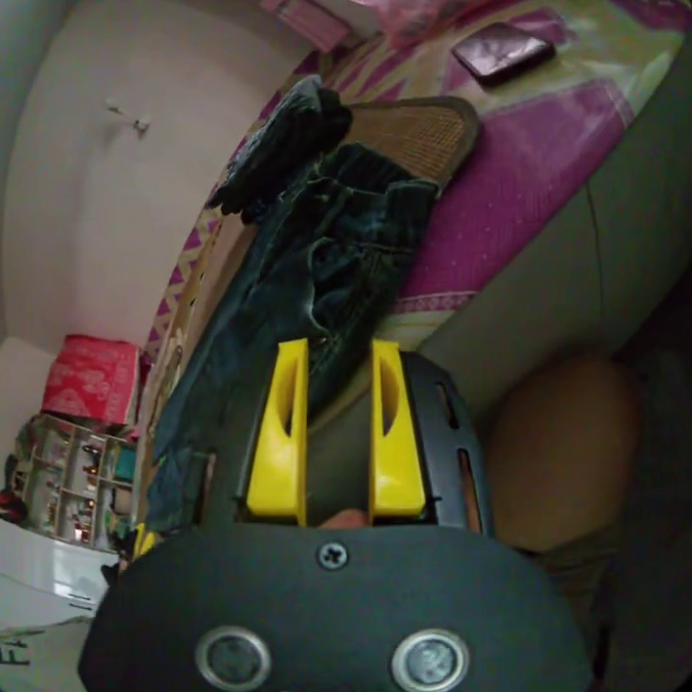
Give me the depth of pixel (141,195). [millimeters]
~1704 millimeters
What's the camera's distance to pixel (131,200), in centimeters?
~169.6 centimeters
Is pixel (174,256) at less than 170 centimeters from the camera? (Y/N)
N
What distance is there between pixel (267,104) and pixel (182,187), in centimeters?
~93.5 centimeters
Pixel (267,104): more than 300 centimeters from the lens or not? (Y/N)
N
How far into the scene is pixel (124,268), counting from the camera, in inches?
~82.2 inches
